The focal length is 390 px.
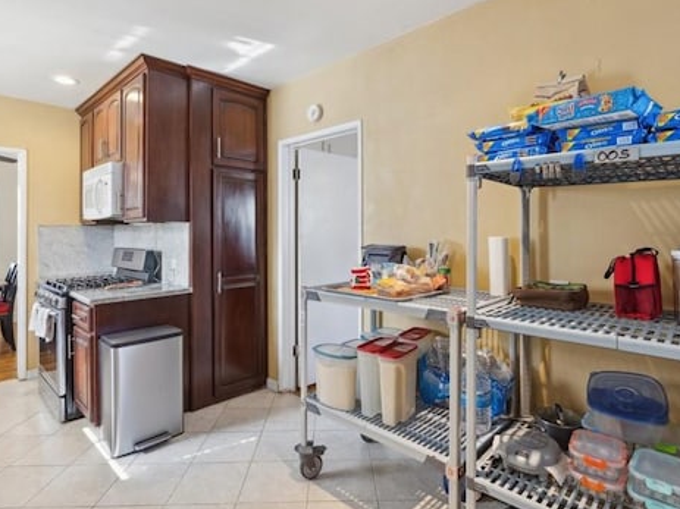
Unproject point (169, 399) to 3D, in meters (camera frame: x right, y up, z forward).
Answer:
(-1.08, -0.92, 2.52)

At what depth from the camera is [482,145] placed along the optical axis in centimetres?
148

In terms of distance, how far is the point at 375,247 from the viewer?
2322 millimetres

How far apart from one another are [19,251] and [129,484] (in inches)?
99.1

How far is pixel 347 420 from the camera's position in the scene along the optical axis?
1.94 meters

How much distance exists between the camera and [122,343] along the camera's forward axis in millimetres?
2329

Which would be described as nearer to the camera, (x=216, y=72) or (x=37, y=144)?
(x=216, y=72)

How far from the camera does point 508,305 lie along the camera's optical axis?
163 cm

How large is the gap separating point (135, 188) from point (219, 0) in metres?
1.44

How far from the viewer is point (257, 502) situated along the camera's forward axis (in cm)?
194

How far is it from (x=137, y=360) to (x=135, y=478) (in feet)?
2.06

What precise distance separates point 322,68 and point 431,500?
2.70 metres

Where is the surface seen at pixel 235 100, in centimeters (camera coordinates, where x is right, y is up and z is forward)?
(-83, 122, 305)

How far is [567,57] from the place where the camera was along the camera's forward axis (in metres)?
1.72

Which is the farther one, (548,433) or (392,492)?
(392,492)

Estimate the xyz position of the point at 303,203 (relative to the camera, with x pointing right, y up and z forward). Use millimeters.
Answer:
(-303, 425, 3197)

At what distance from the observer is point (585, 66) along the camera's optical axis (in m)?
1.67

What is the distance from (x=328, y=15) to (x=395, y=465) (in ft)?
8.21

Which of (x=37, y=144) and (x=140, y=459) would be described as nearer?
(x=140, y=459)

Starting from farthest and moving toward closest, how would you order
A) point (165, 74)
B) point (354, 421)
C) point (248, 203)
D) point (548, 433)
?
point (248, 203) > point (165, 74) > point (354, 421) > point (548, 433)

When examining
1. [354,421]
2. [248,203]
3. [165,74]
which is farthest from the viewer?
[248,203]

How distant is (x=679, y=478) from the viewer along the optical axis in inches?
48.8

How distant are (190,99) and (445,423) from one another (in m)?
2.65
